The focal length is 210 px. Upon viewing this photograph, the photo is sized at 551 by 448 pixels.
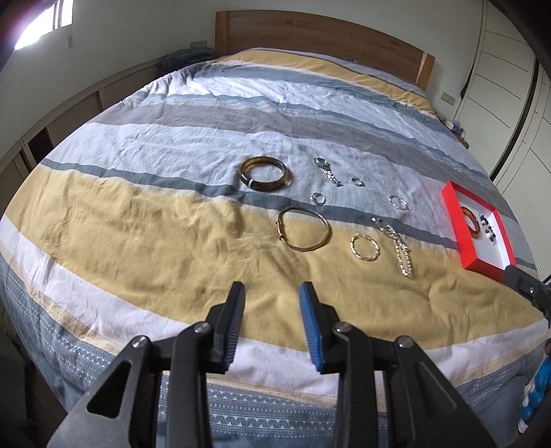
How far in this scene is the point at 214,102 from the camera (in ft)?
1.704

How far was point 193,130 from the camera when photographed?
1.291ft

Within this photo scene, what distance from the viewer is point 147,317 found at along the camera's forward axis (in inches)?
6.77

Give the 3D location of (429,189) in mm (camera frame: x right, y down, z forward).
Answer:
(338, -91, 358)

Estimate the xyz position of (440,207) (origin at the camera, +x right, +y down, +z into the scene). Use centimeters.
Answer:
(33.7, -4.8, 32.5)

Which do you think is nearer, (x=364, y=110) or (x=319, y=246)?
(x=319, y=246)

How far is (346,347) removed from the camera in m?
0.068

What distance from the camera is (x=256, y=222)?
10.39 inches

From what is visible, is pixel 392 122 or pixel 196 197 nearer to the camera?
pixel 196 197

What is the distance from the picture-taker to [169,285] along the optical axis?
0.201 m

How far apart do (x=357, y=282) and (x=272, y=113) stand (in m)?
0.456

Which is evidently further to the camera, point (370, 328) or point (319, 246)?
point (319, 246)

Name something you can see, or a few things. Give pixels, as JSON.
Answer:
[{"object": "wooden headboard", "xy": [317, 38]}, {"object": "thin gold bangle", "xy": [303, 233]}, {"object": "twisted gold ring bracelet", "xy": [364, 247]}, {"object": "silver chain", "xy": [396, 240]}, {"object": "red tray", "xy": [458, 221]}, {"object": "dark brown bangle", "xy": [263, 173]}]

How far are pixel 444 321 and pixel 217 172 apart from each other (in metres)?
0.392

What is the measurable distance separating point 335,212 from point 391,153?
0.295 metres

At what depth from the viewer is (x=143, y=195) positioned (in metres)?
0.265

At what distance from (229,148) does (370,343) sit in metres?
0.367

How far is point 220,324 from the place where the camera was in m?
0.079
